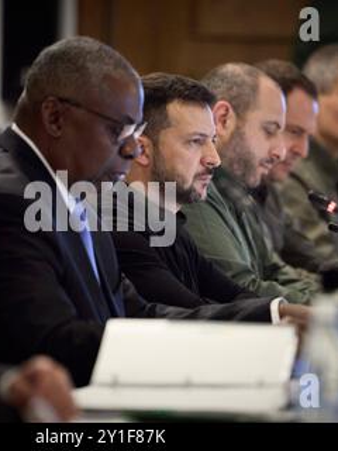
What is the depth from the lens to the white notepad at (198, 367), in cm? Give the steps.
Edge pixels: (72, 392), (288, 398)
Actual span parallel to the image plane ≈ 28.1 cm
Apparent span = √((288 - 72)² + (398 - 392)²) = 216 px
Focal length ≈ 2750 px
Distance = focal length × actual span / apparent span = 2750 × 28.1 / 216 = 357.8 cm
